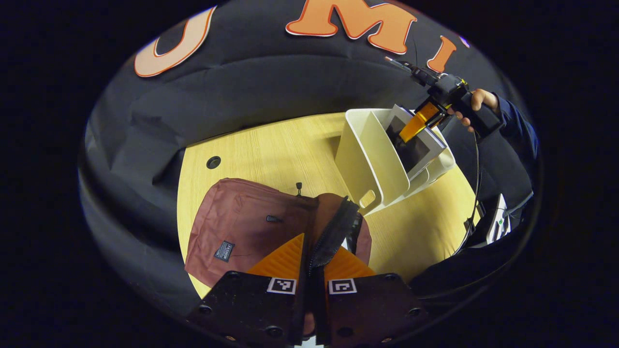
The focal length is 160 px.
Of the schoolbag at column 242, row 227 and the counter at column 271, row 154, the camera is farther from the counter.
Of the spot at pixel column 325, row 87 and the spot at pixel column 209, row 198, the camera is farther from the spot at pixel column 325, row 87.
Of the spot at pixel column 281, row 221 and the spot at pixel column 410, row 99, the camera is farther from the spot at pixel column 410, row 99.
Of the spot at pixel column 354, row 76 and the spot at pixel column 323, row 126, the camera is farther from the spot at pixel column 323, row 126.
